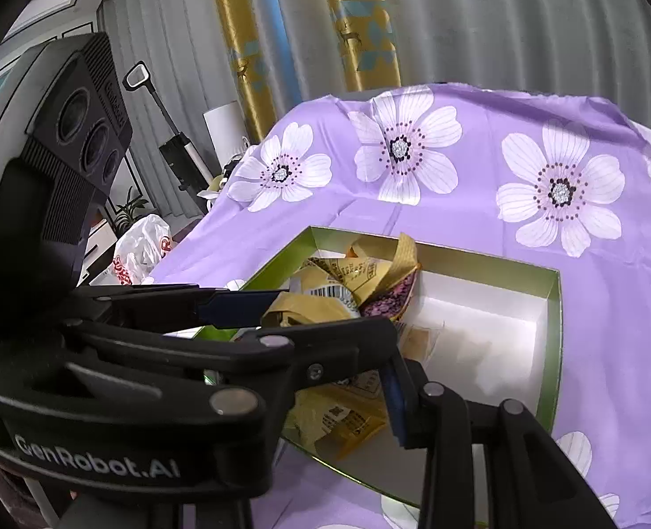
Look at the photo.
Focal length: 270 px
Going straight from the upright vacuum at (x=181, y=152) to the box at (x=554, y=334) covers 1431 mm.
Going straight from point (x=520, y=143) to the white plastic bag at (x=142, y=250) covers 966 mm.
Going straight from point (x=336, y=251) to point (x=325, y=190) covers 281 mm.
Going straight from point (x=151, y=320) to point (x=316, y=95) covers 1028 mm.
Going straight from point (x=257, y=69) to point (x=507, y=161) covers 1054 mm.
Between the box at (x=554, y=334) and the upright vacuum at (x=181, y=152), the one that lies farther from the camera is the upright vacuum.
